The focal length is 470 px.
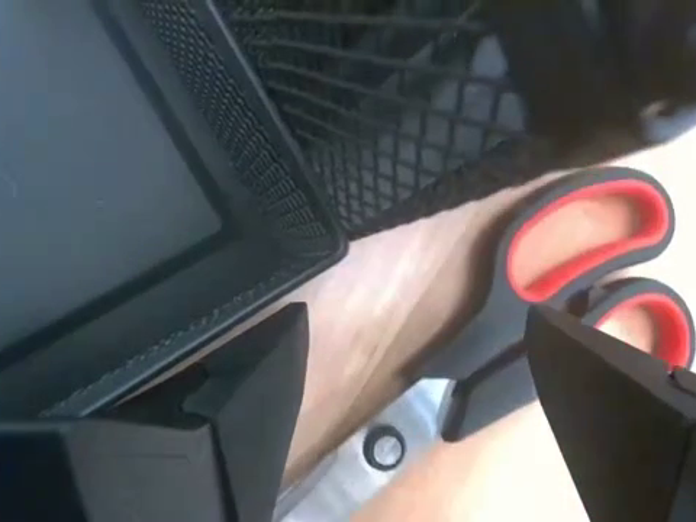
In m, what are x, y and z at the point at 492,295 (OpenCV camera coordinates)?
(0.040, 0.009, 0.127)

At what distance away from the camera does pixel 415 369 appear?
4.76 inches

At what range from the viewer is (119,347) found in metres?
0.104

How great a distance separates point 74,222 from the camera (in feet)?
0.334

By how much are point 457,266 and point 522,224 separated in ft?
0.075

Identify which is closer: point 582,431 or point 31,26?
point 582,431

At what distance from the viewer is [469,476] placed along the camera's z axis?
12.3cm

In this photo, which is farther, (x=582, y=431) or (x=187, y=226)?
(x=187, y=226)

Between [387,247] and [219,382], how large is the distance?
0.063m

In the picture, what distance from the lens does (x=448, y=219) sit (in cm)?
12.6

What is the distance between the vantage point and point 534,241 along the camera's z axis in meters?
0.132

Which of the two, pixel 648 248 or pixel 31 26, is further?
pixel 648 248

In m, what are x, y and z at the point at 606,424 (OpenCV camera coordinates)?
(0.041, 0.026, 0.071)

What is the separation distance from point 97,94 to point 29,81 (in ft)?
0.041

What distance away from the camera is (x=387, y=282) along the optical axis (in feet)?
0.395

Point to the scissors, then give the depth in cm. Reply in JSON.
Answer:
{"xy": [496, 326], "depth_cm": 12.6}

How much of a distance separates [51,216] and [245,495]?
71 millimetres

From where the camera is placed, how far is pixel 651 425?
0.061 metres
